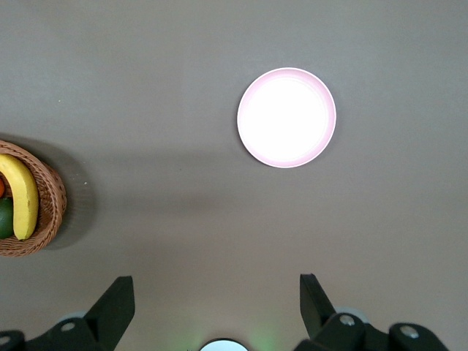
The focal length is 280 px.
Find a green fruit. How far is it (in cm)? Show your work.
Position in the image: (5, 202)
Edge pixels: (6, 198), (6, 237)
Span in pixels = 237 - 198 = 39 px
Actual span ≈ 8.4 cm
Distance = focal length * actual span / span in pixels = 280 * 8.4 / 39 = 60.3 cm
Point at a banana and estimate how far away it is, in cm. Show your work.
Position in the image: (22, 182)
Edge pixels: (13, 156), (31, 235)
Span in pixels = sqrt((31 - 13)^2 + (235 - 156)^2) = 81 px
Actual span ≈ 17.1 cm
Distance = focal length * actual span / span in pixels = 280 * 17.1 / 81 = 59.1 cm
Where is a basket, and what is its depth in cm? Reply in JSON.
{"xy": [53, 199], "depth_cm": 55.9}
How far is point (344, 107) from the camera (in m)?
0.581
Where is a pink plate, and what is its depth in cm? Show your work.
Position in the image: (287, 113)
Edge pixels: (251, 153), (322, 82)
Span in pixels = sqrt((322 - 251)^2 + (153 - 82)^2) = 100 px
Actual span ≈ 19.7 cm
Distance = focal length * actual span / span in pixels = 280 * 19.7 / 100 = 55.2 cm
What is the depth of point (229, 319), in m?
0.689
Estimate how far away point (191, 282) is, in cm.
67.0
